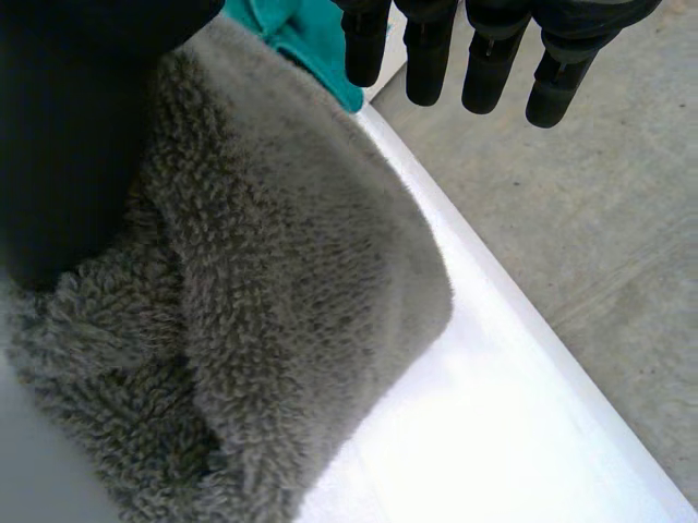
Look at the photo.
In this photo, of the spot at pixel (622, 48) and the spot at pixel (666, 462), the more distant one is the spot at pixel (622, 48).
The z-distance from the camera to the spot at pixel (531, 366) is 39 centimetres.
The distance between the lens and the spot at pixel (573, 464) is 30 centimetres.
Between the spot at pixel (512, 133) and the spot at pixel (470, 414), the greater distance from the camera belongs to the spot at pixel (512, 133).
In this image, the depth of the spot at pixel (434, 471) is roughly 19 centimetres.
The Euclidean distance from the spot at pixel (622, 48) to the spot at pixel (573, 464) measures 62 centimetres.
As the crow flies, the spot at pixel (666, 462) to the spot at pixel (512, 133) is 51 centimetres.
